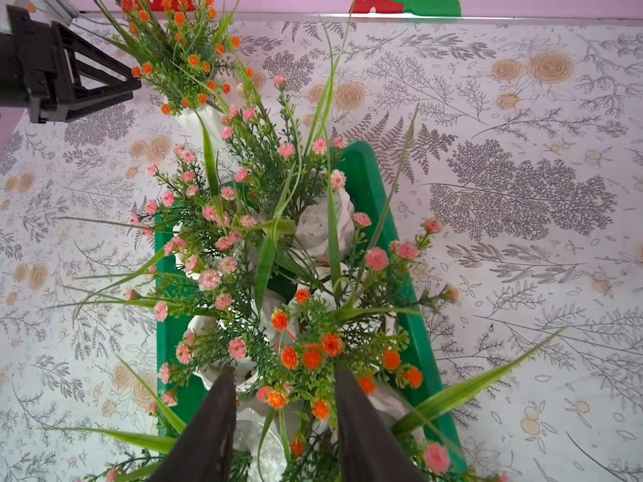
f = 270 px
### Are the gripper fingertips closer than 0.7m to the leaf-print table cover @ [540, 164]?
yes

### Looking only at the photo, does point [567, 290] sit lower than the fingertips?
no

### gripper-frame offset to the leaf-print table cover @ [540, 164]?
right: 0.263m, then up: 0.026m, then forward: 0.218m

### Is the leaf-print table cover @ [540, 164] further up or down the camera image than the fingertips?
up

